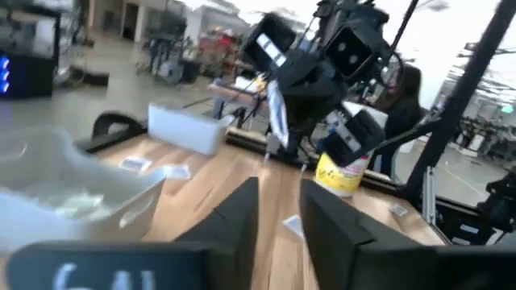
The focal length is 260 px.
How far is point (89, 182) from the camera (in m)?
0.374
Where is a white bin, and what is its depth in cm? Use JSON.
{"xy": [49, 173], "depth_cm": 37.3}
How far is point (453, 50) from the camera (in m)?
3.367
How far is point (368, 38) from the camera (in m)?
0.259
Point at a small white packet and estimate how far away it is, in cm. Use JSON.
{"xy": [135, 164], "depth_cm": 49.9}
